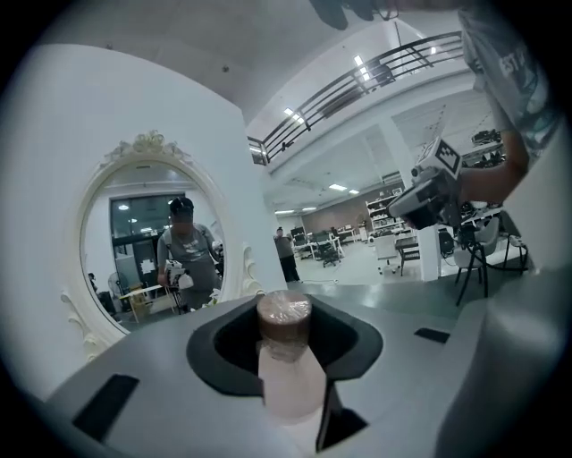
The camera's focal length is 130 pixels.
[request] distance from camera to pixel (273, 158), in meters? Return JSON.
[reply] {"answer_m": 3.04}
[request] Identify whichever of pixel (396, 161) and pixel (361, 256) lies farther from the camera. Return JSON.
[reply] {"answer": "pixel (361, 256)"}
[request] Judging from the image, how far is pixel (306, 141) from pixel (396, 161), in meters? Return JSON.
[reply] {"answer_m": 1.51}
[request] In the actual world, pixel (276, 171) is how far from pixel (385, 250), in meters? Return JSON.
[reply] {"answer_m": 2.90}
